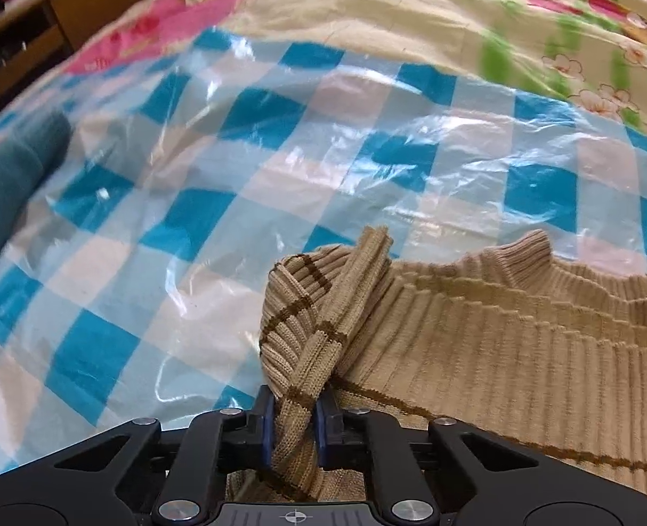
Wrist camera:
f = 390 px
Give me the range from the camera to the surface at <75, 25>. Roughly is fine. Approximately 87 cm.
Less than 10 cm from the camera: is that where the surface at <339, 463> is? Yes.
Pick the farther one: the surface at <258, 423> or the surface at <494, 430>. The surface at <494, 430>.
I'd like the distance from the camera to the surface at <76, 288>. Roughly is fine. Approximately 23 cm.
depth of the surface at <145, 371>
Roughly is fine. Approximately 19 cm.
